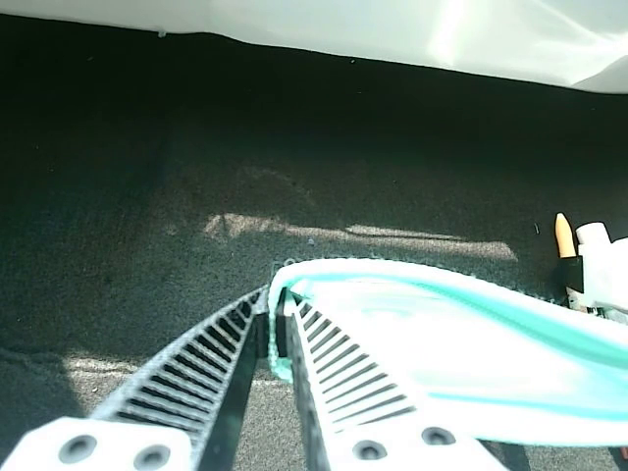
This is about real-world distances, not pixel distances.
(1) Compute the norm of the vector from the spot at (x=235, y=115) to the spot at (x=130, y=298).
Solution: Straight line: 142 mm.
(2) What distance is the spot at (x=235, y=115) from the camera at?
Solution: I'd say 310 mm.
(3) What depth does the camera see the spot at (x=256, y=283) at?
Solution: Around 276 mm.
(4) Please tell me the depth of the spot at (x=130, y=298) as seen from the camera.
Solution: Roughly 274 mm.
